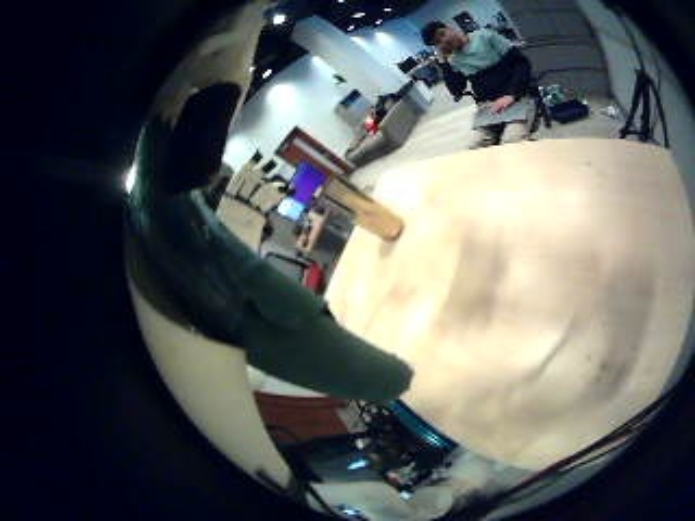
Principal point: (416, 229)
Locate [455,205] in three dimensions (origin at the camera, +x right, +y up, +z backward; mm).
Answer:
(109, 70, -464)

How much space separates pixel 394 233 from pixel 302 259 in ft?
5.719

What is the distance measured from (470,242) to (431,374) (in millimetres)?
319

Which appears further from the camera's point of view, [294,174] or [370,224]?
[294,174]

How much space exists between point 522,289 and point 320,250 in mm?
2608

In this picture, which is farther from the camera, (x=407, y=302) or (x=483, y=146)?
(x=483, y=146)

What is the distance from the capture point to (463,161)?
52.6 centimetres

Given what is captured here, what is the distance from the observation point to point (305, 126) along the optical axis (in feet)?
9.811

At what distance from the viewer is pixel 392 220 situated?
52.2 cm

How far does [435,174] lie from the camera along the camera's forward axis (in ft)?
1.943

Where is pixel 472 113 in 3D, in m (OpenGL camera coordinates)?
(0.778, 1.639, -1.939)

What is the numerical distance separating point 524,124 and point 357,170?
398.2cm

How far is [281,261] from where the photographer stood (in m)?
1.524

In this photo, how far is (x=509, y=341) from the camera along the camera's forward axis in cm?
23.0

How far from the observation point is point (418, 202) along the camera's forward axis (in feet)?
1.899

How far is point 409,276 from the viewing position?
44.7cm

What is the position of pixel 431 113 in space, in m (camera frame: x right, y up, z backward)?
(0.269, 2.288, -2.802)

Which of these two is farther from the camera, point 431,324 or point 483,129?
point 483,129

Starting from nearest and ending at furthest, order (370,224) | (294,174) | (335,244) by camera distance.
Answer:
1. (370,224)
2. (294,174)
3. (335,244)

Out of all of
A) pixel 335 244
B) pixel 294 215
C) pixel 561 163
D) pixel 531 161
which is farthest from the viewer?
pixel 335 244

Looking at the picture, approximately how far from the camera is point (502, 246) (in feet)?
1.069

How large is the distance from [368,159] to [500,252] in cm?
380.7

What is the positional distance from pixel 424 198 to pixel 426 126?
266.1 centimetres
